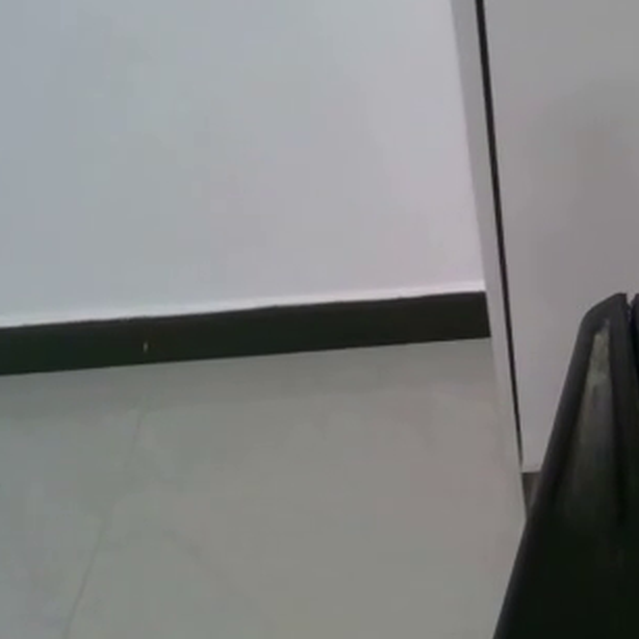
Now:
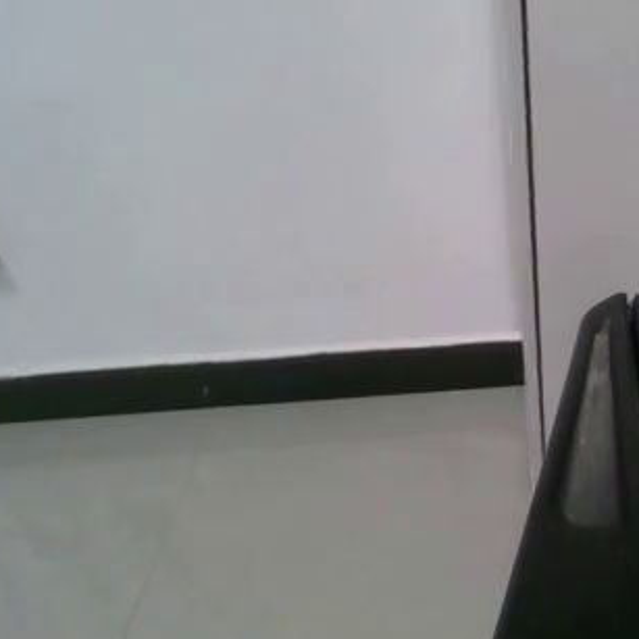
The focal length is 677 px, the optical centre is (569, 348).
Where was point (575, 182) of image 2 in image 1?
[546, 156]
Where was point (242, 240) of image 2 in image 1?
[163, 181]
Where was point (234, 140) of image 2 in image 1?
[134, 60]
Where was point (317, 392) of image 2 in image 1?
[271, 346]
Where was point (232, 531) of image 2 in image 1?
[179, 509]
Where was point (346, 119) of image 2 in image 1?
[272, 34]
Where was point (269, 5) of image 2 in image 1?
out of view
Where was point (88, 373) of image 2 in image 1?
[6, 329]
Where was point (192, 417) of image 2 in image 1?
[133, 374]
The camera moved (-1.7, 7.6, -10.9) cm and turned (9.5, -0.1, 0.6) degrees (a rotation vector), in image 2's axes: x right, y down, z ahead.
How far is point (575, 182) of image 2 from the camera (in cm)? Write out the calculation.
Match in image 1: (546, 156)
Lens distortion: small
With the camera's turn undone = (546, 156) rotated by (-9.5, 0.1, -0.6) degrees = (547, 273)
Shift in y = 273 - 182 = 91 px
Pixels from centre = 273 - 348 = -75 px
Depth = (focal length * move down - pixels from centre * move ahead) / shift = (677 * 7.6 - (-75) * (-10.9)) / 91 = (5145.2 - 817.5) / 91 = 4327.7 / 91 = 47.6 cm
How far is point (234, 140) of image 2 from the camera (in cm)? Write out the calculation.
Match in image 1: (134, 60)
Lens distortion: small
With the camera's turn undone = (134, 60) rotated by (-9.5, 0.1, -0.6) degrees = (156, 189)
Shift in x = 156 - 234 = -78 px
Pixels from centre = 156 - 569 = -413 px
Depth = (focal length * move right - pixels from centre * move ahead) / shift = (677 * (-1.7) - (-413) * (-10.9)) / (-78) = (-1150.9 - 4501.7) / (-78) = -5652.6 / (-78) = 72.5 cm
